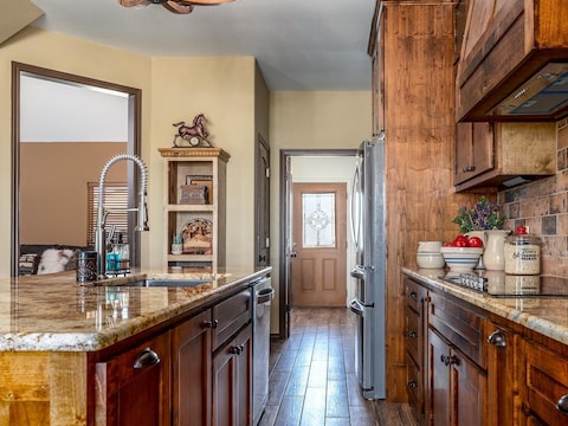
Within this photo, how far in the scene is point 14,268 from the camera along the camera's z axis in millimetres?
3928

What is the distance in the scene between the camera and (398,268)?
126 inches

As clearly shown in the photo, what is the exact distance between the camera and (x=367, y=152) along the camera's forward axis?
3404 millimetres

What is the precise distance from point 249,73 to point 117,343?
3784 mm

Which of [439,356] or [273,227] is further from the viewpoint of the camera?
[273,227]

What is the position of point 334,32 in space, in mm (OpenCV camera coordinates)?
(407, -1447, 3896)

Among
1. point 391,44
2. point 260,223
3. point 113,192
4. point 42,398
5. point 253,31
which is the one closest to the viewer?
point 42,398

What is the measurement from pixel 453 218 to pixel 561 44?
1.86m

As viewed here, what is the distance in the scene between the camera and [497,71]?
5.58 feet

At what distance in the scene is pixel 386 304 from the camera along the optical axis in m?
3.21

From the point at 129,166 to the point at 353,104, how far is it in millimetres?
2454

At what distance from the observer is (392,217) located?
3193mm

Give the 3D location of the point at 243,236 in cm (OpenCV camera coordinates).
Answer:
(-37, 21, 448)

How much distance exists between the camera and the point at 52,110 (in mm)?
6627

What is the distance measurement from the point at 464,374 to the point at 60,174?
7.32 meters

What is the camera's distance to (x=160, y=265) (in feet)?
14.8

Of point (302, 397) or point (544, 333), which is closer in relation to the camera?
point (544, 333)

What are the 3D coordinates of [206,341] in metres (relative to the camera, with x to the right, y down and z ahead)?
(-0.26, 0.43, 1.66)

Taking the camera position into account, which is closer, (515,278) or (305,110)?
(515,278)

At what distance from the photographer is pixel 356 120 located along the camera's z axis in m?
5.37

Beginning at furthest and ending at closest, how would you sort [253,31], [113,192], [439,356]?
[113,192] → [253,31] → [439,356]

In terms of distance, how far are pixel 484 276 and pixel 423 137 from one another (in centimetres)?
124

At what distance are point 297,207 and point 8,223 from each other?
466 centimetres
